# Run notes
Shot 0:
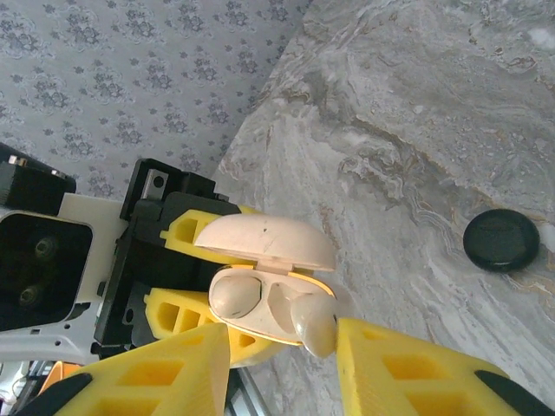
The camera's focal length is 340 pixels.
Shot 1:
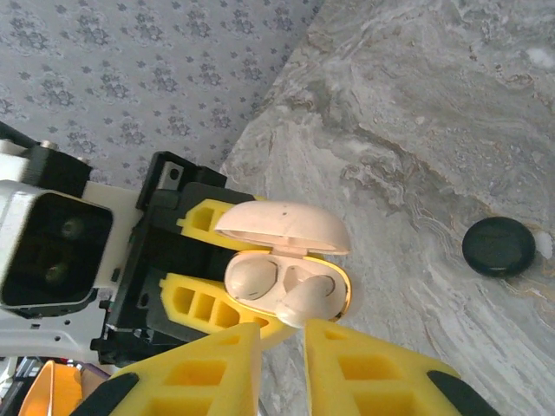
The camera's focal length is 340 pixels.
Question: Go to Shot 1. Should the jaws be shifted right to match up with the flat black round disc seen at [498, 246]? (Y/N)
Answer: Y

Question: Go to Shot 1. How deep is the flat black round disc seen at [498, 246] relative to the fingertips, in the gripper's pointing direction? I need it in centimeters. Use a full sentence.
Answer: The gripper's remaining advance to be level with the flat black round disc seen at [498, 246] is 14.9 centimetres.

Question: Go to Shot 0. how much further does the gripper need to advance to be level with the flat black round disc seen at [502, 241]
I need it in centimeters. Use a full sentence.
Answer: The axial distance from the jaws to the flat black round disc seen at [502, 241] is 14.1 centimetres.

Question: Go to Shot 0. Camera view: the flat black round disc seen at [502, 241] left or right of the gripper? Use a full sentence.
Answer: The side of the gripper that the flat black round disc seen at [502, 241] is on is the right.

